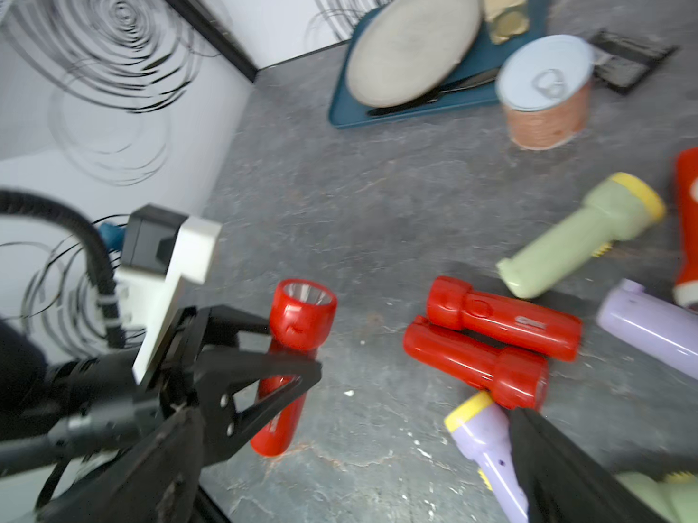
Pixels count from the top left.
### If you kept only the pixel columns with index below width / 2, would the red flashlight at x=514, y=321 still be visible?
no

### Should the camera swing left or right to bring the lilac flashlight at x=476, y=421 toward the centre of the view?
right

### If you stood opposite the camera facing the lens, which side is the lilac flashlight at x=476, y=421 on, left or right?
left

